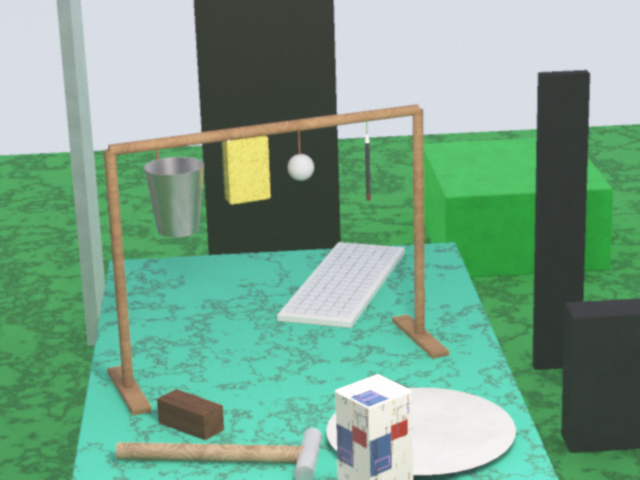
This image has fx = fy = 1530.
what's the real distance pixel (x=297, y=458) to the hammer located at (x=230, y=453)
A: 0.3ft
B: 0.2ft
A
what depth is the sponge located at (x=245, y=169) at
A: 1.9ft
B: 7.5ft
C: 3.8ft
B
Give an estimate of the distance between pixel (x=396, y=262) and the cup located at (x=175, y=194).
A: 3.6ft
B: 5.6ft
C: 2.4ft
C
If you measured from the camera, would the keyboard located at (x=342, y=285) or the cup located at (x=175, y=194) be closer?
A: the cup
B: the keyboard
A
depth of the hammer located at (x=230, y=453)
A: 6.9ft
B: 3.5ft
A
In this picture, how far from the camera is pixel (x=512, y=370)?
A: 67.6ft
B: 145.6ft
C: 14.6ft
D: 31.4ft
C
